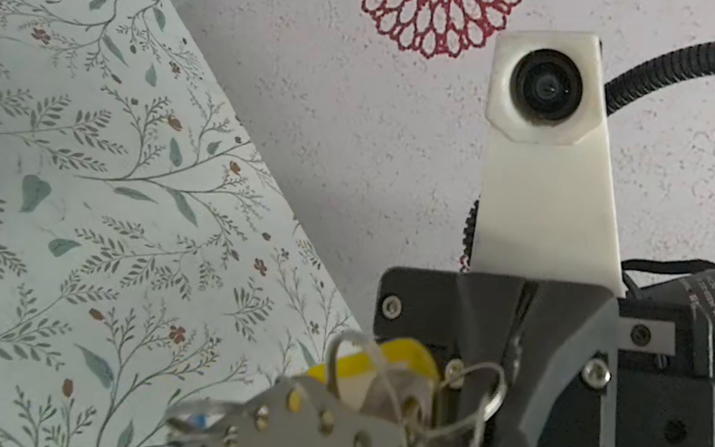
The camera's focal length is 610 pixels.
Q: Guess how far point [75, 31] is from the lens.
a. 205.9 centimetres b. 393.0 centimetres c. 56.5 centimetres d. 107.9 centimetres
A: c
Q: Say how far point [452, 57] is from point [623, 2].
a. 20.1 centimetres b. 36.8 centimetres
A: a
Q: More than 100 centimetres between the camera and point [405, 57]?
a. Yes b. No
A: b
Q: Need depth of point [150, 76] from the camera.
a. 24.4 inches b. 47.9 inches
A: a
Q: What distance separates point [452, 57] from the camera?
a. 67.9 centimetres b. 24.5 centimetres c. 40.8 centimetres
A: a
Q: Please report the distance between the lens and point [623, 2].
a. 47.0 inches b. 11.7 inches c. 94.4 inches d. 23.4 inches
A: d
